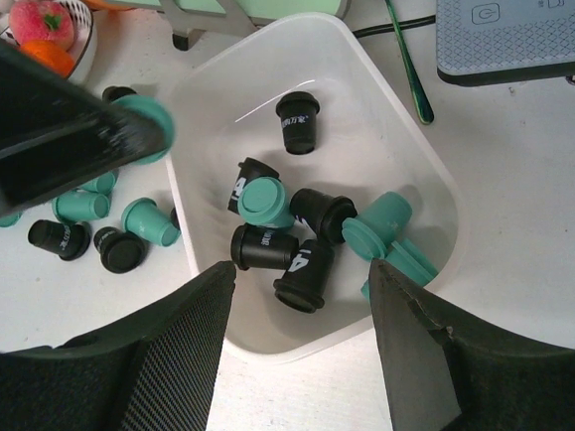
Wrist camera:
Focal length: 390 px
3D dist the spot at (111,343) to the spot at (5,247): 0.445 m
estimated depth of the spot at (296,194): 0.287 m
z offset the spot at (281,26) from the spot at (125,408): 0.247 m
distance from camera to the spot at (5,247): 0.426 m
distance camera to the spot at (325,3): 0.299 m
depth to the spot at (484,134): 0.279 m
